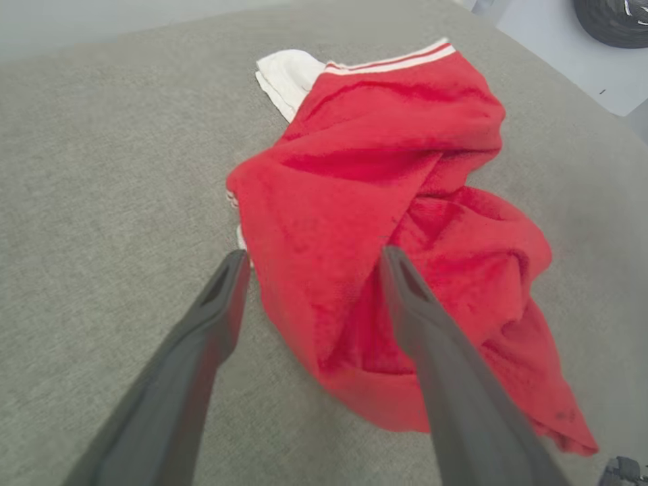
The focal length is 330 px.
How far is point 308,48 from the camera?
0.32 meters

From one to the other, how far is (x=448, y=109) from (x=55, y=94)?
0.28 meters

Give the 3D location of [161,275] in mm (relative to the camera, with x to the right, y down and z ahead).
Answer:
(-86, 17, 177)

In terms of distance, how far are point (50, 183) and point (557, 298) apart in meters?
0.34

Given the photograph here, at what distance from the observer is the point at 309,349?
0.441 feet

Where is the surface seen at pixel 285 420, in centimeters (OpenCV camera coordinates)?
(-1.8, 8.4, 15.7)

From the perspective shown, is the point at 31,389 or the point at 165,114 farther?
the point at 165,114

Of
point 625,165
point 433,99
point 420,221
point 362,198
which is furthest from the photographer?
point 625,165

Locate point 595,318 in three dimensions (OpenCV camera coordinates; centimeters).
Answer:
(19.9, 5.6, 23.4)

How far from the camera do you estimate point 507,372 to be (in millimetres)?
169

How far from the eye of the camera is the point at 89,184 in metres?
0.20

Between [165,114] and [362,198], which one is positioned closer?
[362,198]

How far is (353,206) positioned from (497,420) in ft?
0.38

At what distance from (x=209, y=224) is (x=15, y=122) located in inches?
6.20

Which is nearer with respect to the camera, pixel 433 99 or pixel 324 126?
pixel 324 126

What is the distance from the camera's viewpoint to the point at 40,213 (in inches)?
7.18

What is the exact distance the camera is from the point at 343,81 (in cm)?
20.9

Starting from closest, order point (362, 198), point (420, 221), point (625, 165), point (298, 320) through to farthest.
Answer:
1. point (298, 320)
2. point (362, 198)
3. point (420, 221)
4. point (625, 165)

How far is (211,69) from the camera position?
0.899 ft

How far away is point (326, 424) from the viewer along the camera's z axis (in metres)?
0.16

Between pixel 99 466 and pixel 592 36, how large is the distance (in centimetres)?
128.6

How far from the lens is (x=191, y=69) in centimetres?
27.1

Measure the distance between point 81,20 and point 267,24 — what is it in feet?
0.81
